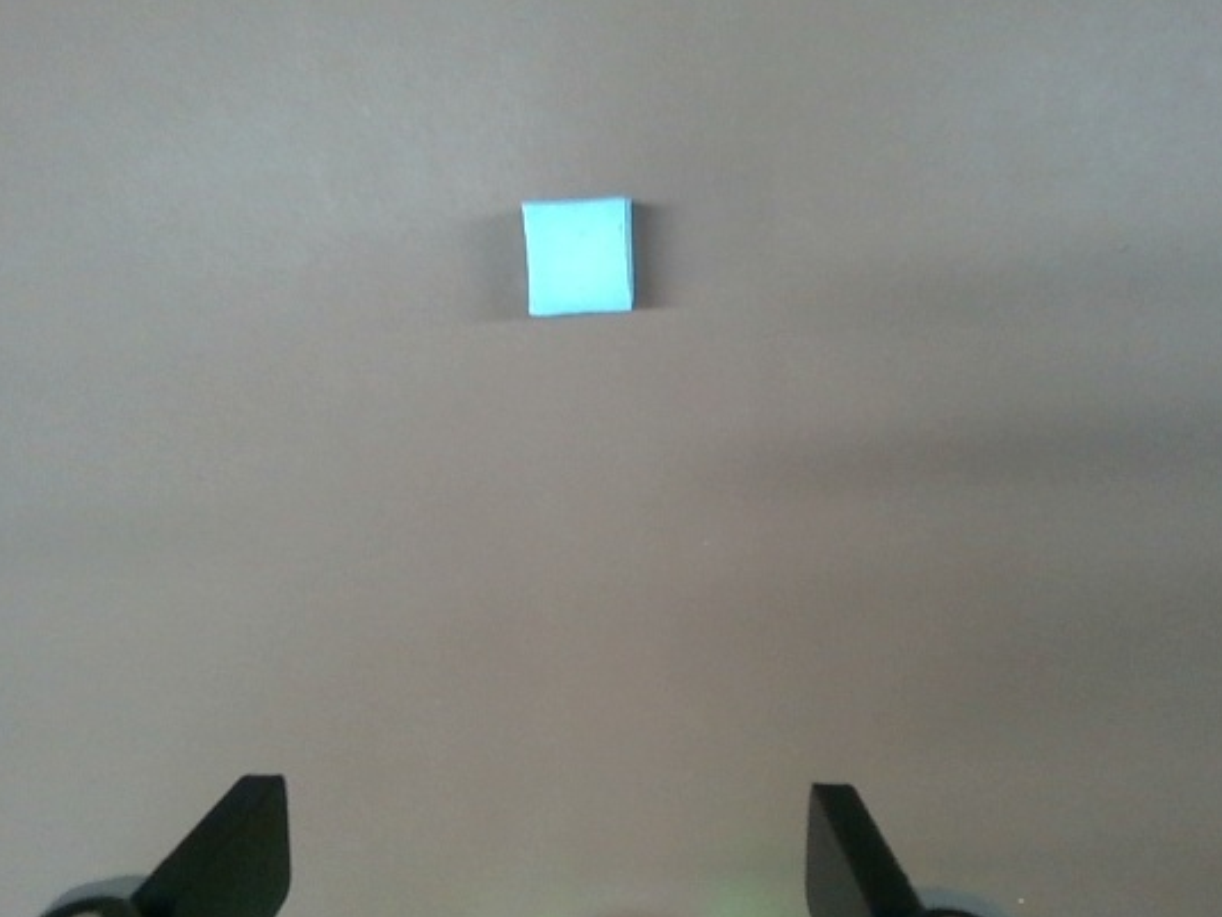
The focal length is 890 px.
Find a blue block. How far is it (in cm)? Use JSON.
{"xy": [580, 240], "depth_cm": 48.8}
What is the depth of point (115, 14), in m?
0.518
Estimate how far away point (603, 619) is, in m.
0.622
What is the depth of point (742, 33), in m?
0.502
